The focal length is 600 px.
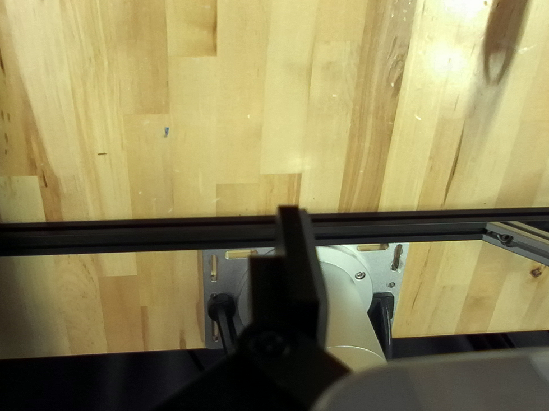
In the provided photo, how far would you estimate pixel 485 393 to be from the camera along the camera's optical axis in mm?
74

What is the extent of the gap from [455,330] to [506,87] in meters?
0.26

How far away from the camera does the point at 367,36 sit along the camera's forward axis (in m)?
0.44

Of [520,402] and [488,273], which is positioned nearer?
[520,402]

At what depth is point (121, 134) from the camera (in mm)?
451

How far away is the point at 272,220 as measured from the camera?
51.3cm

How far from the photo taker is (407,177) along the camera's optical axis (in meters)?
0.51

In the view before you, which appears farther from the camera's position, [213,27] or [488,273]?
[488,273]

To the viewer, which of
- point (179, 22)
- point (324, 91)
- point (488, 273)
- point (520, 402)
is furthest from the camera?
point (488, 273)

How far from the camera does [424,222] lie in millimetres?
530

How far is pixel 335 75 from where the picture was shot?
45.4cm

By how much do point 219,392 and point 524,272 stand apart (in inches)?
21.71

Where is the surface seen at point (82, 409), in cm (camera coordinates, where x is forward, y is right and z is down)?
(83.2, -27.8, 29.5)

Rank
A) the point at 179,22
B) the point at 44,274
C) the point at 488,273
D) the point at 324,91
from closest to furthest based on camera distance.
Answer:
the point at 179,22 < the point at 324,91 < the point at 44,274 < the point at 488,273

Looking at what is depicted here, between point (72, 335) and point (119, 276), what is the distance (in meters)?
0.09

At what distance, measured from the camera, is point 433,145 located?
19.69 inches

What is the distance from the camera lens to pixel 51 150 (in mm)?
448

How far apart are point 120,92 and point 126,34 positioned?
4.3 cm

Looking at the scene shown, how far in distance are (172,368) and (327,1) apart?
0.65 m

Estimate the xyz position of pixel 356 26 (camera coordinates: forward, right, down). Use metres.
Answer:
(0.437, 0.057, -0.128)

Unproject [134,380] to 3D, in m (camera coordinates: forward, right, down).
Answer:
(0.876, -0.212, 0.264)

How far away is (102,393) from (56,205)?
0.48 meters

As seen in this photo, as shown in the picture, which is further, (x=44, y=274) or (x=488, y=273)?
(x=488, y=273)
